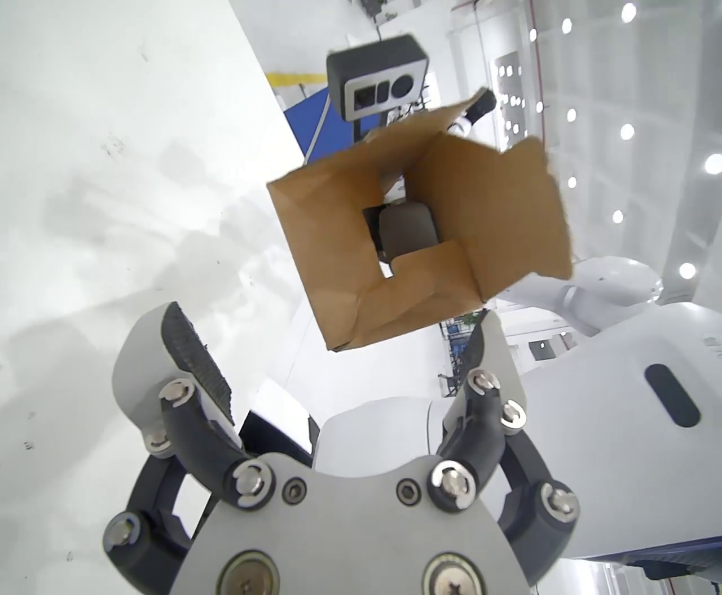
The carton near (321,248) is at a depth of 12.5 centimetres.
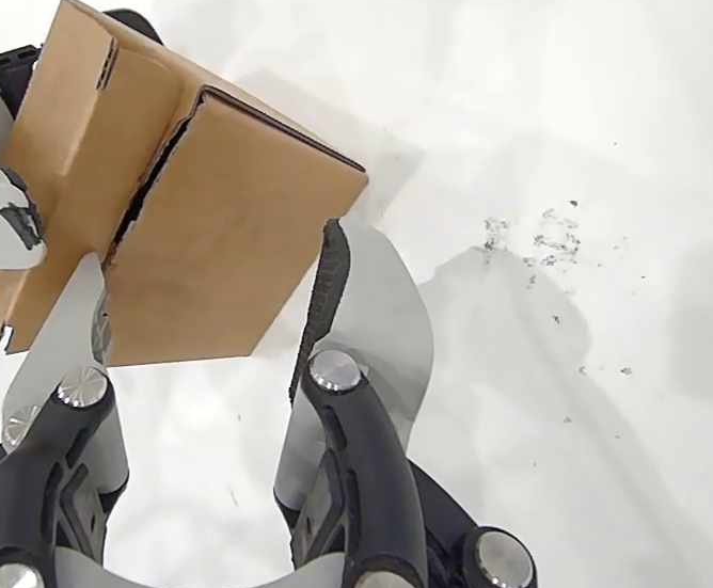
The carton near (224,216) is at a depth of 14.1 centimetres.
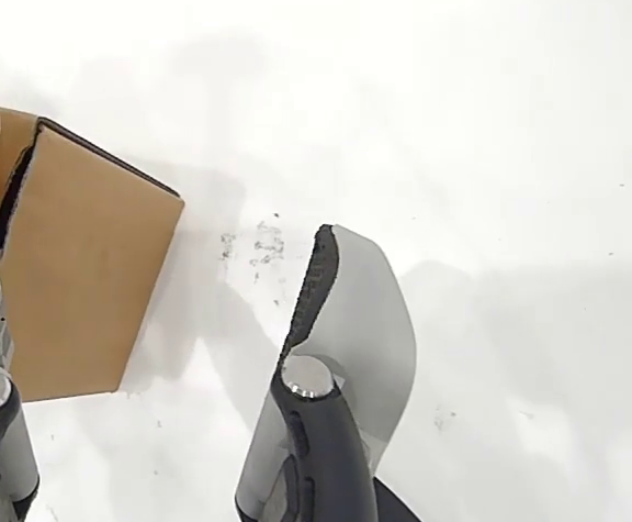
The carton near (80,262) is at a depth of 15.8 centimetres.
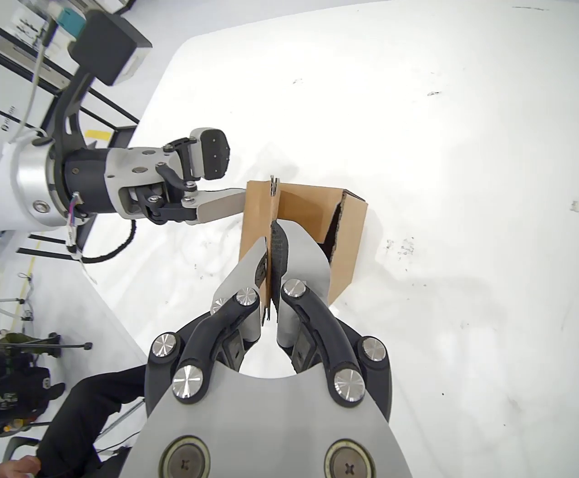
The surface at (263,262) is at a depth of 11.3 centimetres.
